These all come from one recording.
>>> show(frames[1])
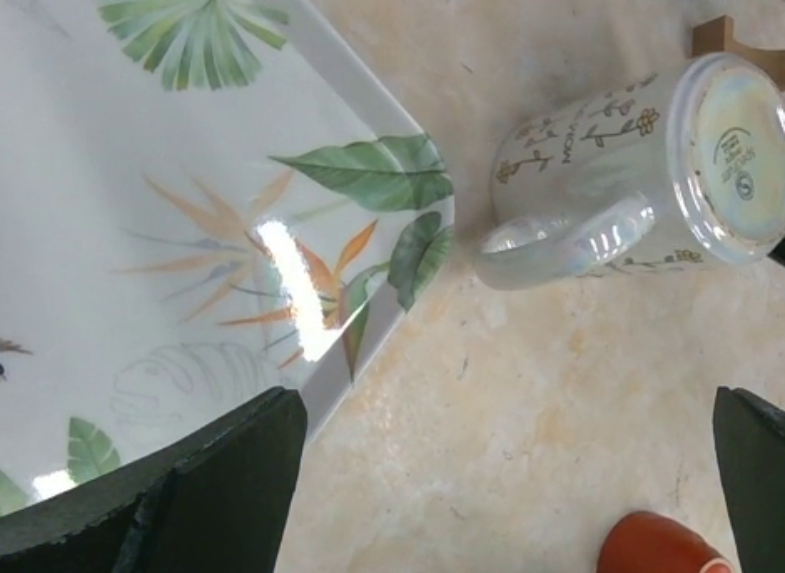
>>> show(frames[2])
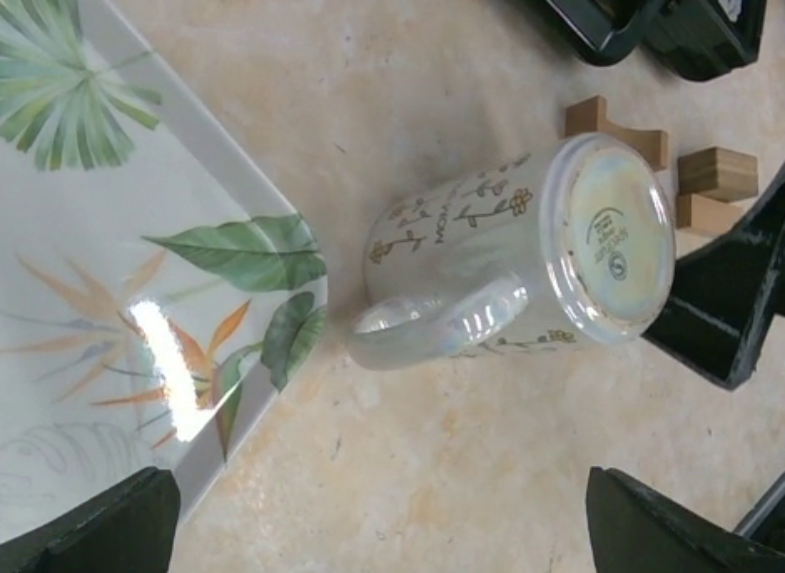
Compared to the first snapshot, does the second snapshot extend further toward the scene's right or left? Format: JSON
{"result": "right"}
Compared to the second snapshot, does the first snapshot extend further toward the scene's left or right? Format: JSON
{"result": "left"}
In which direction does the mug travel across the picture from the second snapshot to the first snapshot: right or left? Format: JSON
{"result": "right"}
